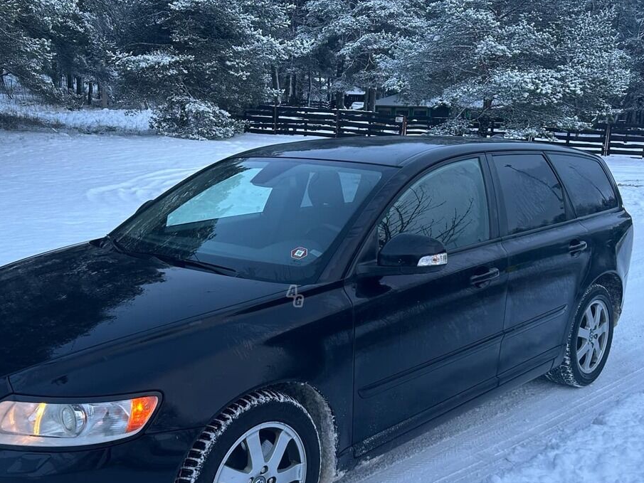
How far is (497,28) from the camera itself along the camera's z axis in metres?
26.8

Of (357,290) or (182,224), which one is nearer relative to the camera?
(357,290)

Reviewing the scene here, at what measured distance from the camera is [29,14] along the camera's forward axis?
67.8ft

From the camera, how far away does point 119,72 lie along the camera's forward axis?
2629cm

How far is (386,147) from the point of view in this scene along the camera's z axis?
4147 millimetres

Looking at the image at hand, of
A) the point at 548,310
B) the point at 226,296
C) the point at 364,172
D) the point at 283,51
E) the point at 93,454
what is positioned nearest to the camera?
the point at 93,454

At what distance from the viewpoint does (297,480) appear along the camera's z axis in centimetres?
297

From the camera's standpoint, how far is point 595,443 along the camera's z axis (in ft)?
13.1

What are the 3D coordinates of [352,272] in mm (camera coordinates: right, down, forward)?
(134, 138, 3271)

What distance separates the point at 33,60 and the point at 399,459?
22496 mm

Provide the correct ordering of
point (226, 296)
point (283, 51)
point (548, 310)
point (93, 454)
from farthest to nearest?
point (283, 51) > point (548, 310) > point (226, 296) > point (93, 454)

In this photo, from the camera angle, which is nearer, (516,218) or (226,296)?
(226,296)

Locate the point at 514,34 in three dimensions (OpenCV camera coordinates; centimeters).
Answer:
(684, -732, 2715)

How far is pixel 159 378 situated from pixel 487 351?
2055 mm

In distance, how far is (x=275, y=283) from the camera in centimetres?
318

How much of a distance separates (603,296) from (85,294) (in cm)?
360

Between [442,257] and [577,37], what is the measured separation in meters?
27.2

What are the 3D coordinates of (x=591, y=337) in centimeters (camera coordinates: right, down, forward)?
(181, 65, 498)

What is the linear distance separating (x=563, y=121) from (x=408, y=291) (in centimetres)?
2572

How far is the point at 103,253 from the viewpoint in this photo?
3.79 m

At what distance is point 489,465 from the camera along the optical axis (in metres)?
3.75

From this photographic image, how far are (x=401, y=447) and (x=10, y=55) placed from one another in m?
21.6

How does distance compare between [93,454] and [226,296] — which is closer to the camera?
[93,454]
